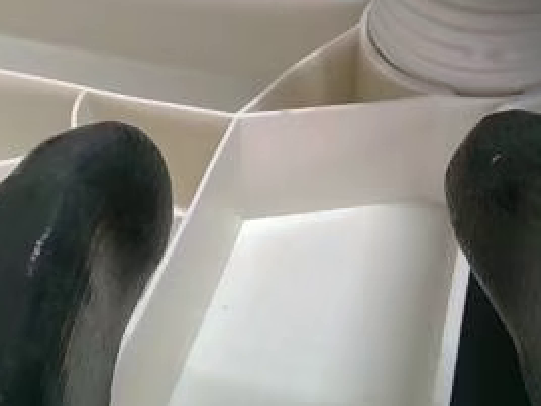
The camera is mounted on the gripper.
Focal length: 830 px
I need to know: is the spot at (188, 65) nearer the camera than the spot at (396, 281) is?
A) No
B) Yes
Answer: A
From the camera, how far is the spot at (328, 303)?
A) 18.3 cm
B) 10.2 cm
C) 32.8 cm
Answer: A
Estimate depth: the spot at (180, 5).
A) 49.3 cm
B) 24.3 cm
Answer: B
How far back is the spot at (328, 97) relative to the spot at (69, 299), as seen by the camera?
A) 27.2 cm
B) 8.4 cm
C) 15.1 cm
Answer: C
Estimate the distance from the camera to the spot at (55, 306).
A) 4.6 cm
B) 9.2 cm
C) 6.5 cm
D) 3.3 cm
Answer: C
